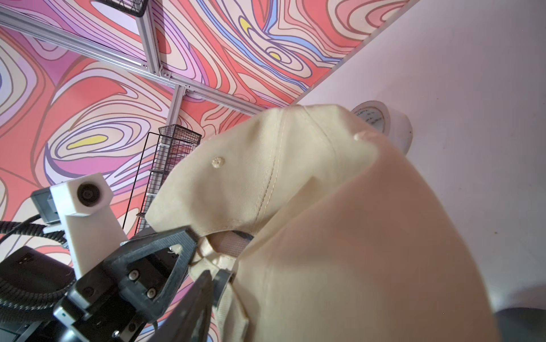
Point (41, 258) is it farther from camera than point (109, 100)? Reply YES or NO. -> NO
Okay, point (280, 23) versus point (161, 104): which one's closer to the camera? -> point (280, 23)
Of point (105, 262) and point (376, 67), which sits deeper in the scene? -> point (376, 67)
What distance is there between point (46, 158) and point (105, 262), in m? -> 0.620
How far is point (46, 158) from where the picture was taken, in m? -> 0.538
